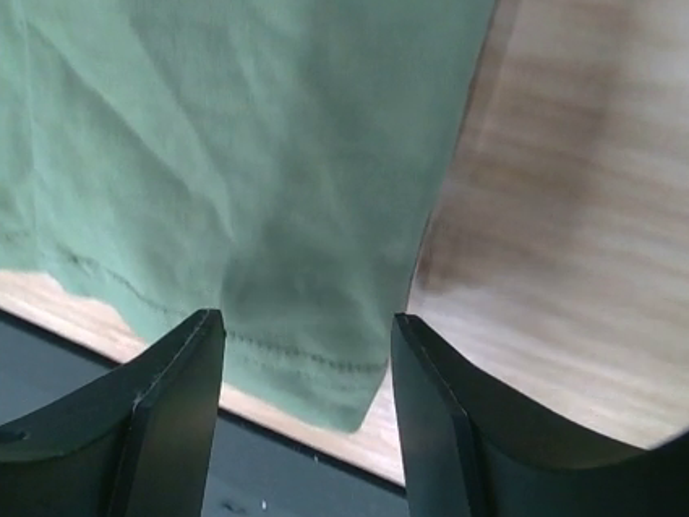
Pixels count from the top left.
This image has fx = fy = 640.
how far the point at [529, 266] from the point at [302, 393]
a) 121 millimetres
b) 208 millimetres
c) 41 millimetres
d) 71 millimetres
d) 71 millimetres
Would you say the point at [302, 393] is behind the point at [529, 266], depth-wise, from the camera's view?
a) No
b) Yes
b) Yes
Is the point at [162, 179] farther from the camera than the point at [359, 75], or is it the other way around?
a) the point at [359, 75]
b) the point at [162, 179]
b) the point at [162, 179]
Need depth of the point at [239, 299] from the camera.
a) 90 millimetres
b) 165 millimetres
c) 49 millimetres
b) 165 millimetres
